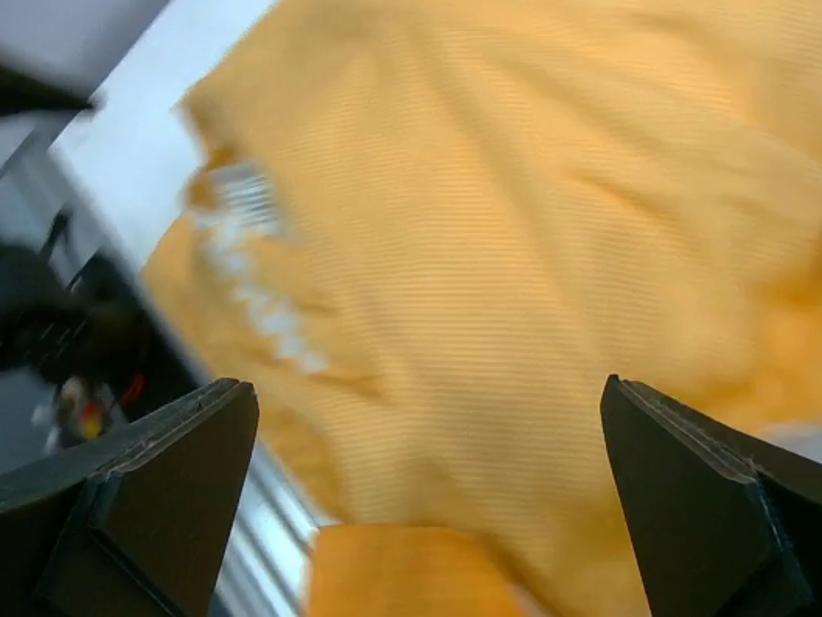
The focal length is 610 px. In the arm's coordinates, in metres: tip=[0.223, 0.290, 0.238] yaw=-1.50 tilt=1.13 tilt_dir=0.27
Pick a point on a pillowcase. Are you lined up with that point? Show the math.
Pillowcase: at (557, 216)
Going straight down, the gripper lands at: (493, 408)
Gap right in the picture ≈ 0.026 m
Gap up in the picture ≈ 0.064 m
Picture right, in the arm's axes = (cos(yaw), sin(yaw)) = (cos(-1.50), sin(-1.50)) = (0.071, -0.997)
Picture up, in the arm's axes = (-sin(yaw), cos(yaw)) = (0.997, 0.071)
Move = gap right × picture right + gap up × picture up = 0.026 × (0.071, -0.997) + 0.064 × (0.997, 0.071) = (0.066, -0.021) m
Goal = tip + move = (0.223, 0.290) + (0.066, -0.021) = (0.289, 0.269) m
Distance to move = √(0.066² + (-0.021)²) = 0.069 m
Lined up (within 0.02 m)? 0.069 ≥ 0.02, so no
